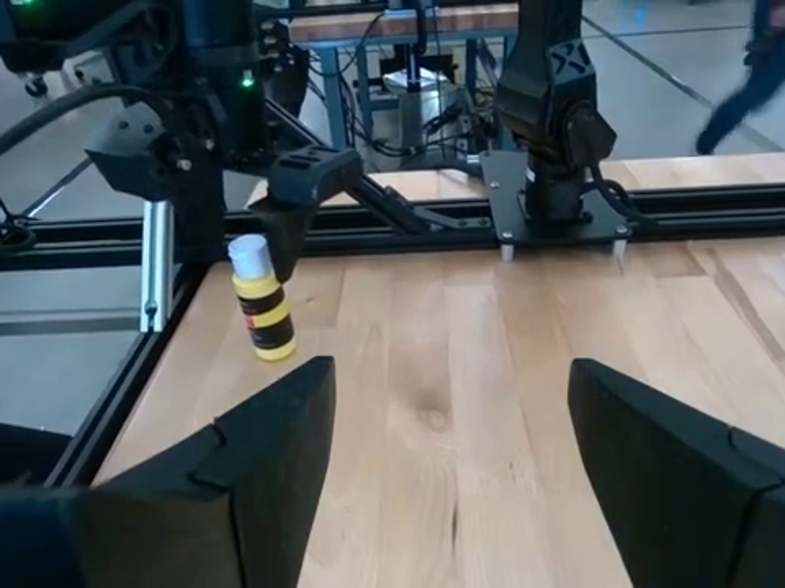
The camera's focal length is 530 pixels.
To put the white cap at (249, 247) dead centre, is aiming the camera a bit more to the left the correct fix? yes
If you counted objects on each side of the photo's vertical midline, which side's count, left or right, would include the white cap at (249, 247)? left
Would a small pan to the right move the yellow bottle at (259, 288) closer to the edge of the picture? yes
